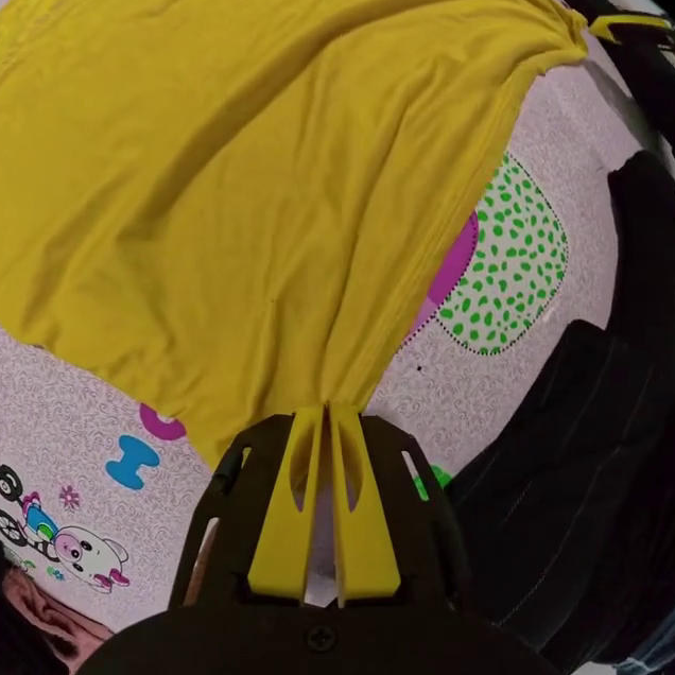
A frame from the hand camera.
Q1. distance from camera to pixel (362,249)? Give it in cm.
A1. 15.7 cm.

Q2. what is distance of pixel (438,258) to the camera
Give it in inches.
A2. 6.6 in.

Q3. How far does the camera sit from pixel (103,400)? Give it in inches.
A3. 5.7 in.

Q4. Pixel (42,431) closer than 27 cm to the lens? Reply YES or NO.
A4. YES.

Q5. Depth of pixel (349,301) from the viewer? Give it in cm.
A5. 15.9 cm.

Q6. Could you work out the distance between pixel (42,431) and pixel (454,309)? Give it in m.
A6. 0.286 m.

